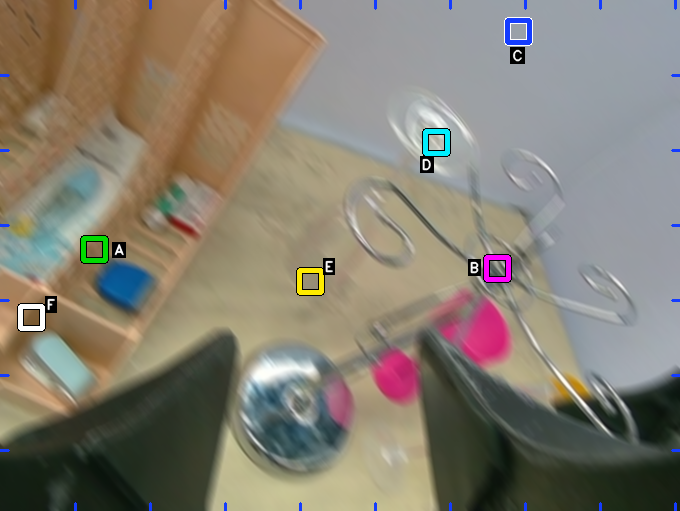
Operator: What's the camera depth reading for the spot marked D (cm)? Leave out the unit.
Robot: 31.6
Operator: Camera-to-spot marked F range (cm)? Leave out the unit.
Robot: 39.8
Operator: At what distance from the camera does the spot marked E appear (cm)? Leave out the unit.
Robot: 64.9
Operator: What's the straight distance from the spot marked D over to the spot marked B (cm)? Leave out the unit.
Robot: 9.1
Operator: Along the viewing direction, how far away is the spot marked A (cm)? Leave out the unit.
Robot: 48.7
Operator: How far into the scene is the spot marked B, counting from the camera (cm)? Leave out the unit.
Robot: 31.0
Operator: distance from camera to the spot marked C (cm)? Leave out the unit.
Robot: 71.5
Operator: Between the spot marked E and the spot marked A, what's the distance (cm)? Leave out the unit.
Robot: 26.6
